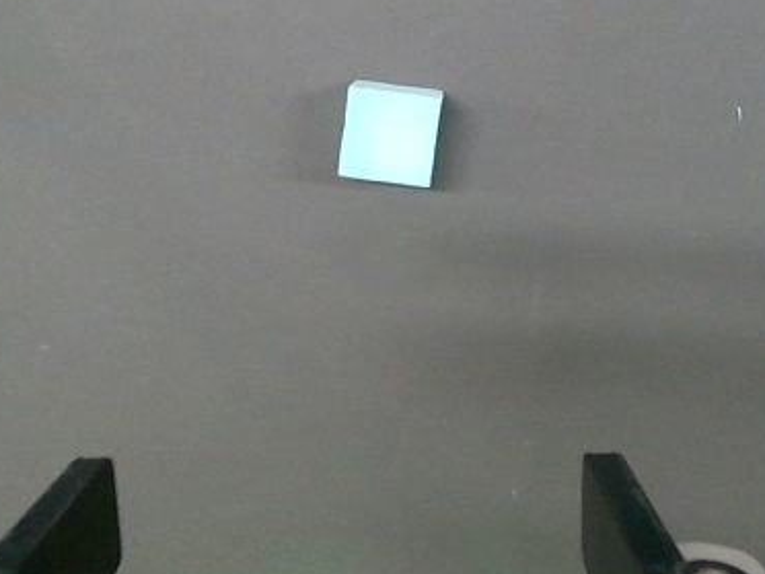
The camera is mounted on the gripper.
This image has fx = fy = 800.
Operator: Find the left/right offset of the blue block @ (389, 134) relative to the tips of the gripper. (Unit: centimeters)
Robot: 0.1 right
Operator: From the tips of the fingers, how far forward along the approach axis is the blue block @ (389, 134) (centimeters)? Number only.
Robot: 35.2
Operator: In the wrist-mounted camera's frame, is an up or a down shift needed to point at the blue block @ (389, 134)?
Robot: up
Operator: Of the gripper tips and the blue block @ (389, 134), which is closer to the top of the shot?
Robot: the blue block @ (389, 134)
